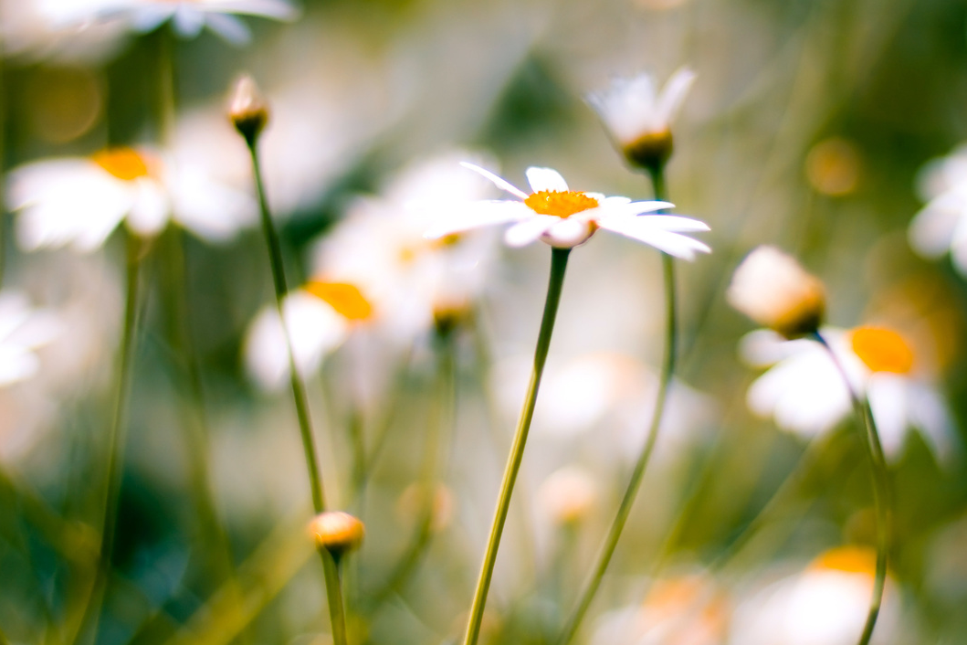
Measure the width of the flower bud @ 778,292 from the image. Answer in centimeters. 1.1 centimeters.
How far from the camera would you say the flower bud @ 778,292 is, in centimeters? 15.8 centimeters.
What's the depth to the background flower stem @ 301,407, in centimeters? 15.4 centimeters.
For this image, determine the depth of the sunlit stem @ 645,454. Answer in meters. 0.161 meters.
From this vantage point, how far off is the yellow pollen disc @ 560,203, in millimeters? 155 millimeters.
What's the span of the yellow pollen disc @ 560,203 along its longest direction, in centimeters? 1.1 centimeters.
